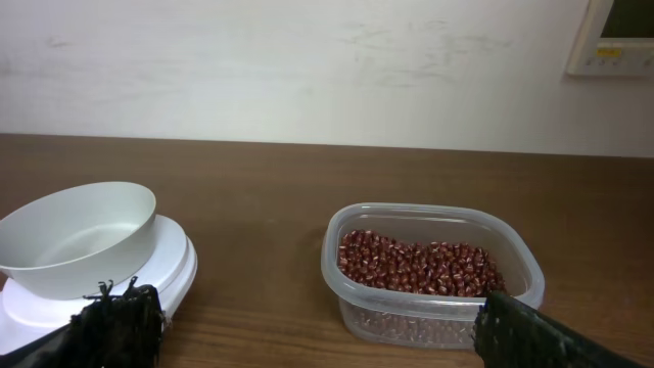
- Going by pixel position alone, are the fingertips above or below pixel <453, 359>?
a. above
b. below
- a. above
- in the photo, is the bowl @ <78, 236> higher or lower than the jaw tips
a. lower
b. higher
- b. higher
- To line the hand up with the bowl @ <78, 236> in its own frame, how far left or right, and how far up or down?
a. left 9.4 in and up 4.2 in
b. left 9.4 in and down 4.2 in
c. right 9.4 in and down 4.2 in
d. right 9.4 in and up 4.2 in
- b. left 9.4 in and down 4.2 in
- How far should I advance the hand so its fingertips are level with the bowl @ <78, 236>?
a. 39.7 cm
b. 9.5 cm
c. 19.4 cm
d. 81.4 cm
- c. 19.4 cm
